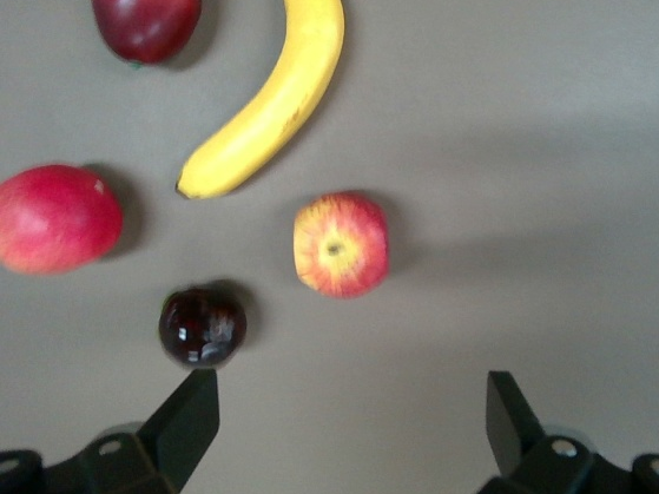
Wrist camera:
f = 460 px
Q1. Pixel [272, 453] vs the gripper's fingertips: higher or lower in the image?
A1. lower

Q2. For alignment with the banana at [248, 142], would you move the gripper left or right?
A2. left

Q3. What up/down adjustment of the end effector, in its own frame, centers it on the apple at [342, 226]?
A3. up 4.9 centimetres

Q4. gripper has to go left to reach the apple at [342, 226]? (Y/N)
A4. Y

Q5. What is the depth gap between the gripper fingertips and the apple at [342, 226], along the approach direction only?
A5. 13.0 centimetres

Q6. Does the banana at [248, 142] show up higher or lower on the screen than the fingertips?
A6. higher

